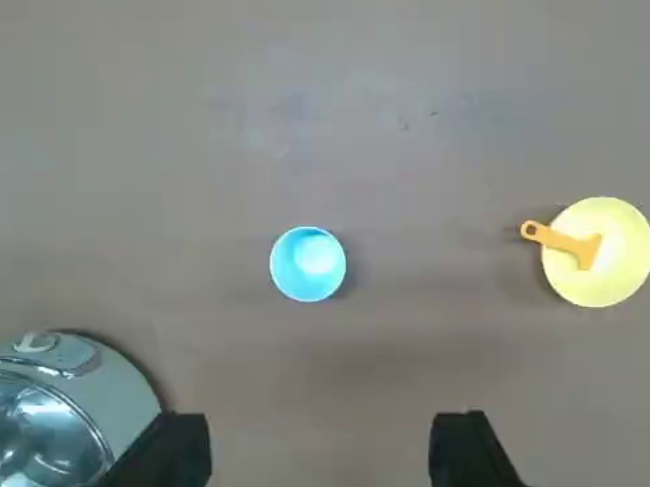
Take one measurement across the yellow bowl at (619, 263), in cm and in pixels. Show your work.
True size ≈ 11.9 cm
Edge pixels: (598, 198), (598, 307)
Size in the image = 307 - 198 = 109 px
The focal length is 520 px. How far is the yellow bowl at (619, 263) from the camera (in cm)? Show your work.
Depth = focal length * true size / size in the image = 520 * 11.9 / 109 = 56.8 cm
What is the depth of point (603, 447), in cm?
63.1
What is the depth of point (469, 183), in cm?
58.4
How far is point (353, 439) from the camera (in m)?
0.638
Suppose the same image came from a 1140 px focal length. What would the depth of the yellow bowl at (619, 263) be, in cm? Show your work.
Depth = focal length * true size / size in the image = 1140 * 11.9 / 109 = 124.5 cm
